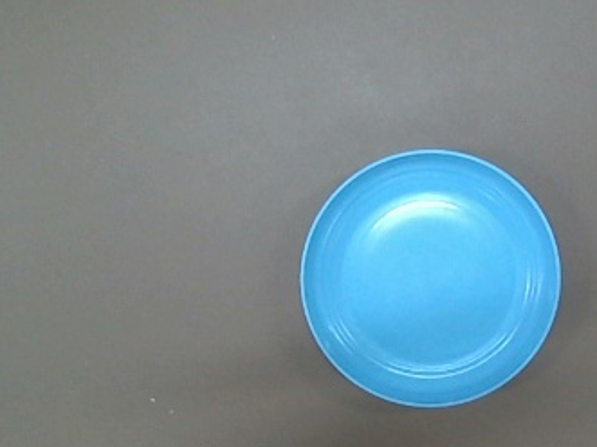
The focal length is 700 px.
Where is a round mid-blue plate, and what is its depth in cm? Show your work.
Pixel: (430, 274)
Opposite edges: (302, 278), (560, 278)
Size in the image = 560 - 302 = 258 px
True size: about 19.7 cm
Depth = focal length * true size / size in the image = 700 * 19.7 / 258 = 53.4 cm
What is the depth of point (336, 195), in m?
0.53
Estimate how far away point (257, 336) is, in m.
0.56
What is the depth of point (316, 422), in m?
0.57
